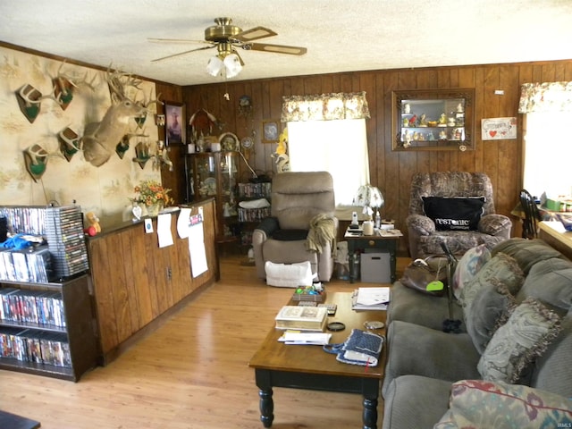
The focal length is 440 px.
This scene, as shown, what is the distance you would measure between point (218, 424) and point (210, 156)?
383 cm

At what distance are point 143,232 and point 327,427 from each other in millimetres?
2010

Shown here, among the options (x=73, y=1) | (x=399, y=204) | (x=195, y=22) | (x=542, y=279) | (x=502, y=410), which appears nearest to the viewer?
(x=502, y=410)

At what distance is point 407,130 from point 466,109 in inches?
27.4

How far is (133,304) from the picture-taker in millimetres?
3299

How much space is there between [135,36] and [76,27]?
1.42 feet

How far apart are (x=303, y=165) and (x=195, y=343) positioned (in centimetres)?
299

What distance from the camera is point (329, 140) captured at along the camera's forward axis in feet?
18.2

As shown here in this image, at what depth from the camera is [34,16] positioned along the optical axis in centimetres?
286

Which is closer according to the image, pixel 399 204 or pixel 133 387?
pixel 133 387

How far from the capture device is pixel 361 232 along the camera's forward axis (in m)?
4.60

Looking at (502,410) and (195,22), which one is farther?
(195,22)

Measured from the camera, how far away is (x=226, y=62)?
282 cm

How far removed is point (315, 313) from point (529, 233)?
3280mm

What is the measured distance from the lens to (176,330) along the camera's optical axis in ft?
11.7

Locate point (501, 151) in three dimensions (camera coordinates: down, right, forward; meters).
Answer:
(-0.74, 2.52, 5.17)

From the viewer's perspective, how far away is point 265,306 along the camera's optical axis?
399cm

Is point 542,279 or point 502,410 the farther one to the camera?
point 542,279

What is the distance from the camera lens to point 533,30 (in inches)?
142

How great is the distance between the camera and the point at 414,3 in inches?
111

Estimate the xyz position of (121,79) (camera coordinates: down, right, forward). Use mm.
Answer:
(-1419, -1730, 4668)

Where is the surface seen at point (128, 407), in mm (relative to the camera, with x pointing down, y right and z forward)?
(1095, -897, 2516)

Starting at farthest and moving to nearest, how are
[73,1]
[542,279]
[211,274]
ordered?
1. [211,274]
2. [73,1]
3. [542,279]
